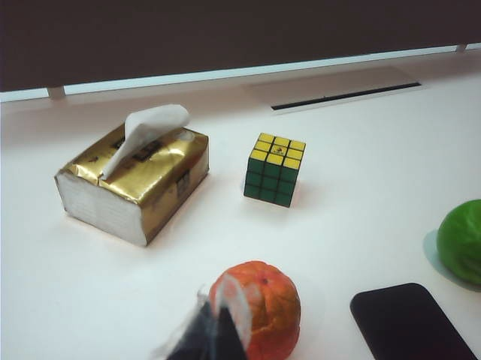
Prompt: how far r the fingers from the orange seen at [262, 304]
a: 8.0 cm b: 14.3 cm
Response: b: 14.3 cm

